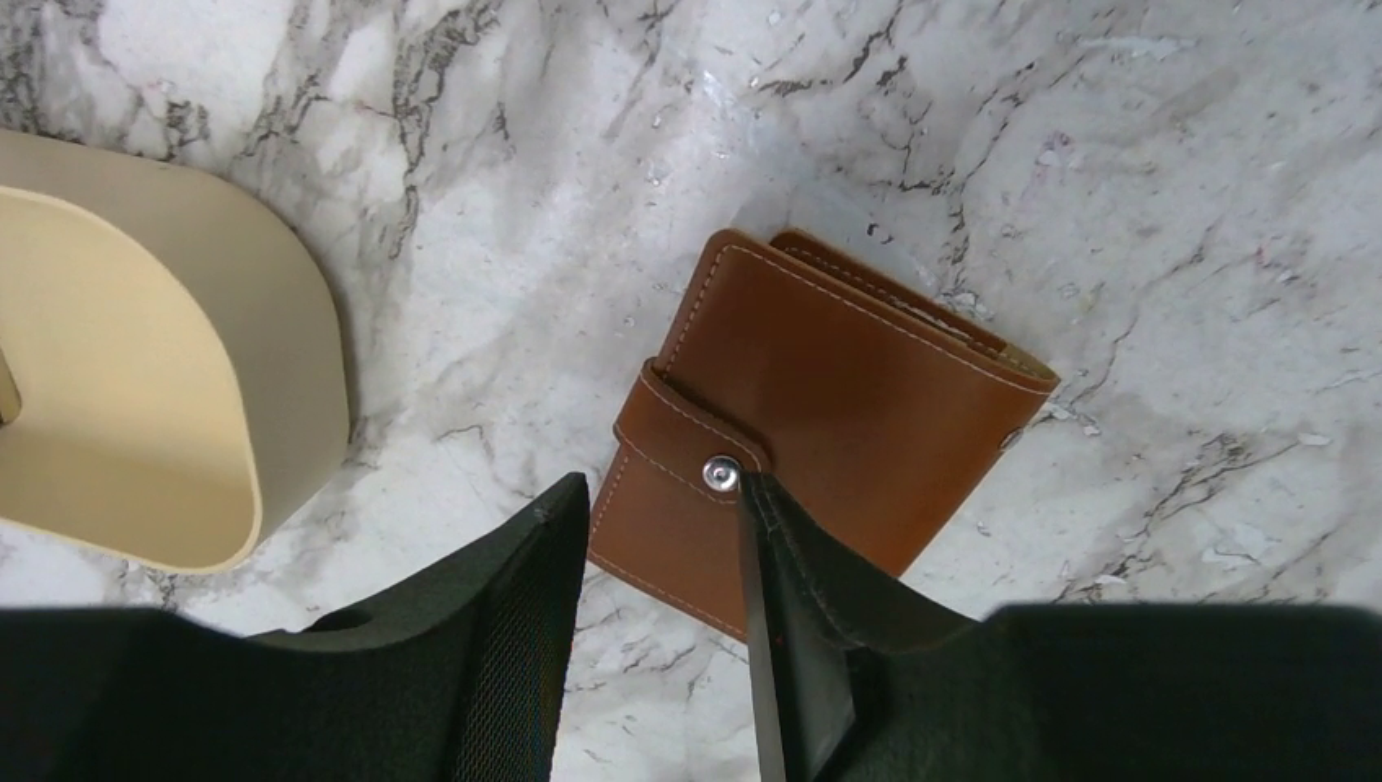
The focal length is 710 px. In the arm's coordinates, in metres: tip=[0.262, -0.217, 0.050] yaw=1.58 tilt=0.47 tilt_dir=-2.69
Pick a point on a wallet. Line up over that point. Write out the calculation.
Wallet: at (822, 382)
Spot straight below the gripper: (684, 441)
Gap right in the image ≈ 0.030 m
Gap up in the image ≈ 0.019 m
Image right, in the arm's axes = (cos(yaw), sin(yaw)) = (cos(1.58), sin(1.58)) = (-0.009, 1.000)
Image up, in the arm's axes = (-sin(yaw), cos(yaw)) = (-1.000, -0.009)
Move = gap right * image right + gap up * image up = 0.030 * (-0.009, 1.000) + 0.019 * (-1.000, -0.009) = (-0.019, 0.030) m
New position = tip + move = (0.262, -0.217) + (-0.019, 0.030) = (0.243, -0.187) m
Distance to move = sqrt((-0.019)^2 + 0.030^2) = 0.036 m
Lined up already (within 0.02 m)? 0.036 >= 0.02, so no
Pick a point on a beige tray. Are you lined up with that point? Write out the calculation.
Beige tray: at (175, 432)
Spot straight below the gripper: (684, 441)
Gap right in the image ≈ -0.167 m
Gap up in the image ≈ -0.023 m
Image right, in the arm's axes = (cos(yaw), sin(yaw)) = (cos(1.58), sin(1.58)) = (-0.009, 1.000)
Image up, in the arm's axes = (-sin(yaw), cos(yaw)) = (-1.000, -0.009)
Move = gap right * image right + gap up * image up = -0.167 * (-0.009, 1.000) + (-0.023) * (-1.000, -0.009) = (0.025, -0.167) m
New position = tip + move = (0.262, -0.217) + (0.025, -0.167) = (0.287, -0.384) m
Distance to move = sqrt(0.025^2 + (-0.167)^2) = 0.169 m
Lined up (within 0.02 m)? 0.169 >= 0.02, so no
